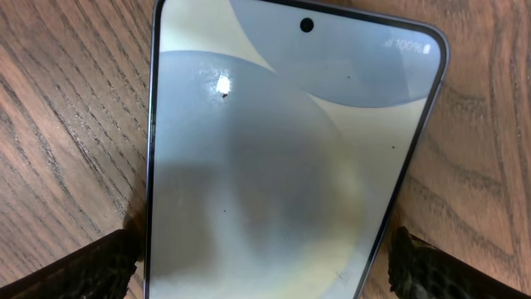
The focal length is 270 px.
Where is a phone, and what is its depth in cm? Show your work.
Location: (282, 149)
Endpoints: (149, 147), (413, 154)
Span in pixels = √((413 - 149)² + (154 - 147)²) = 264 px
Physical span ≈ 8.1 cm
Distance = focal length · physical span / span in pixels = 270 · 8.1 / 264 = 8.3 cm
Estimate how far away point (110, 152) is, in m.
0.09
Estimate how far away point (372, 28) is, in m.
0.07
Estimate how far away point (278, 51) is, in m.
0.07
